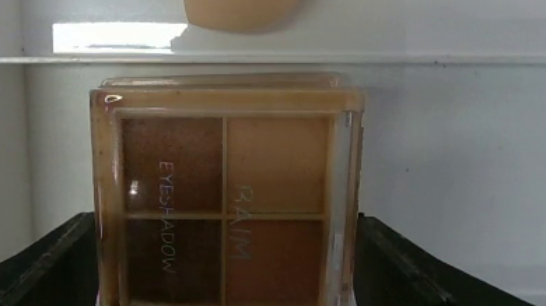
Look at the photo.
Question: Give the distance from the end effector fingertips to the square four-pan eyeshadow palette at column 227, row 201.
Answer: ~0.5 in

